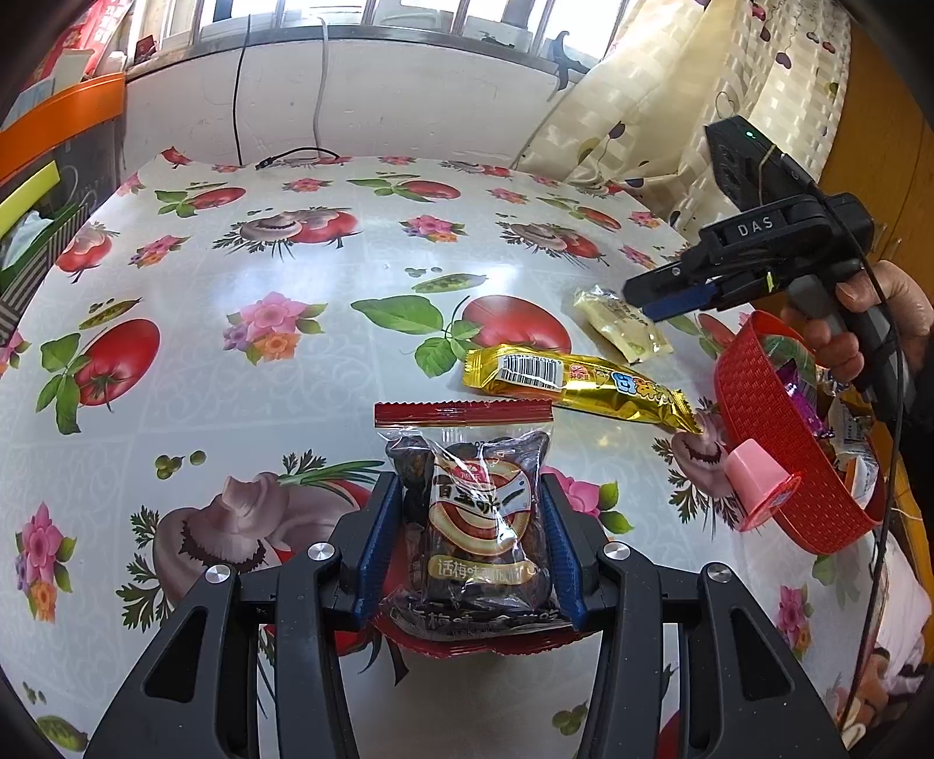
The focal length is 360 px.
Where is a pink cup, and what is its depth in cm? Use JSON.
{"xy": [763, 486], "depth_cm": 13.4}
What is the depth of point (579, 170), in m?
0.529
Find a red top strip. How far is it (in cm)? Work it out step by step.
Position in the image: (536, 409)
Endpoints: (374, 415), (551, 411)
Span in the image = √((551 - 374)² + (415 - 411)²) = 177 px
Real span ≈ 6.5 cm
Depth = focal length · real span / span in the image = 360 · 6.5 / 177 = 13.2 cm
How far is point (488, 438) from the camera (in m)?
0.122
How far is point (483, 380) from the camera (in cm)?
15.9
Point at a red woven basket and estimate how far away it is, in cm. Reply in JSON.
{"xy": [747, 412], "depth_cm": 17.9}
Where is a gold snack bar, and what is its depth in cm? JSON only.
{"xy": [582, 383], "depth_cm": 16.2}
